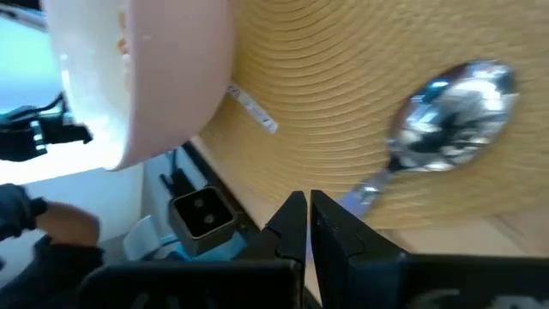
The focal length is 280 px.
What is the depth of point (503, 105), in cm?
10.4
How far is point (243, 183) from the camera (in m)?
0.24
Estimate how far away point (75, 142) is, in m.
0.57
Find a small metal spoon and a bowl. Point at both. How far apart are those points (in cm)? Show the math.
Small metal spoon: at (450, 118), depth: about 11.5 cm
Bowl: at (143, 51), depth: about 11.5 cm
Gap in the image plane: about 13.1 cm
Depth gap = 11.5 - 11.5 = 0.0 cm
Straight-line distance = sqrt(gap in the image plane^2 + depth gap^2) = sqrt(13.1^2 + 0.0^2) = 13.1 cm
